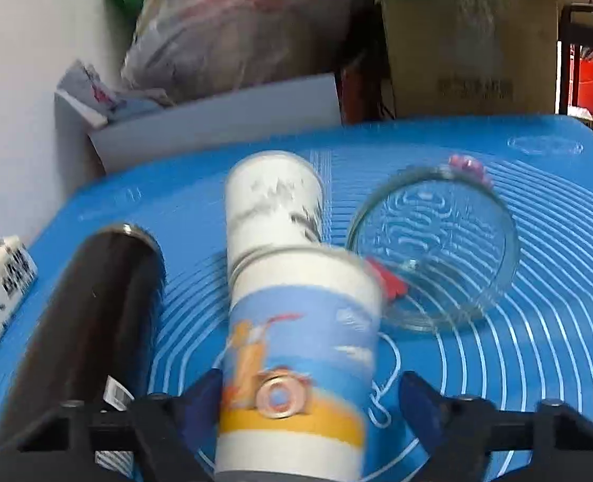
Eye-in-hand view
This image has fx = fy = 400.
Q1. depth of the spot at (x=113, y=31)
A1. Around 61.2 centimetres

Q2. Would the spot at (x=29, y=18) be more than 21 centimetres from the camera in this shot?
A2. Yes

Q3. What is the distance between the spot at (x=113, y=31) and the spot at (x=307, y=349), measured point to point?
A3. Around 74.3 centimetres

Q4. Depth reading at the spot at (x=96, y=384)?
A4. Around 14.5 centimetres

